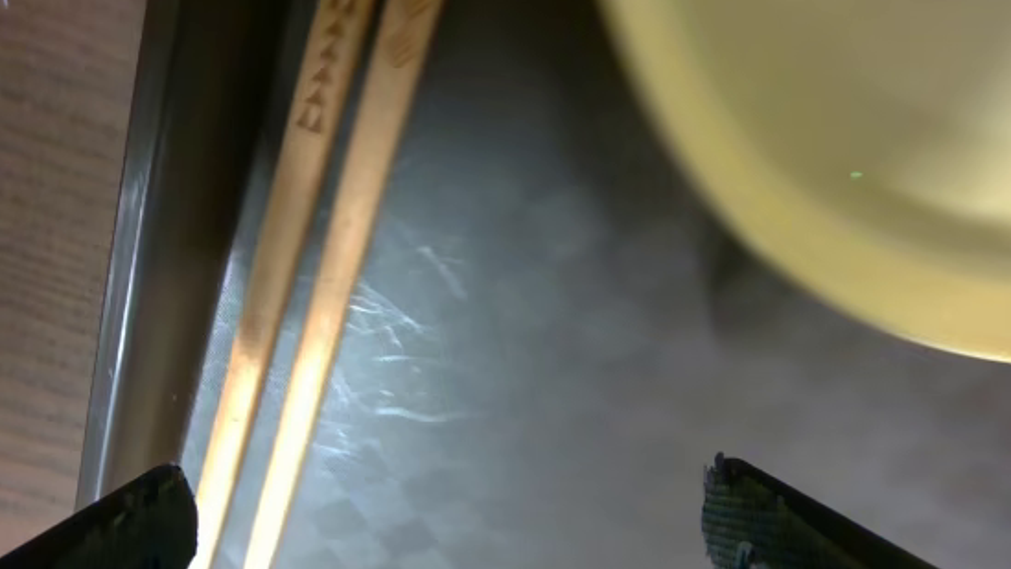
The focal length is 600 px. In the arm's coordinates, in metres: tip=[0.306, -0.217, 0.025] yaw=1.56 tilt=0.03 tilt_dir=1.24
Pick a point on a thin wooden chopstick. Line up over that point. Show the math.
Thin wooden chopstick: at (391, 80)
Spot straight below the gripper: (435, 380)
Gap right in the image: about -0.008 m
Gap up in the image: about 0.059 m
Image right, in the arm's axes = (cos(yaw), sin(yaw)) = (cos(1.56), sin(1.56)) = (0.011, 1.000)
Image up, in the arm's axes = (-sin(yaw), cos(yaw)) = (-1.000, 0.011)
Move = gap right * image right + gap up * image up = -0.008 * (0.011, 1.000) + 0.059 * (-1.000, 0.011) = (-0.059, -0.007) m
Goal = tip + move = (0.306, -0.217) + (-0.059, -0.007) = (0.247, -0.224) m
Distance to move = sqrt((-0.059)^2 + (-0.007)^2) = 0.059 m
Already lined up (within 0.02 m)? 0.059 >= 0.02, so no
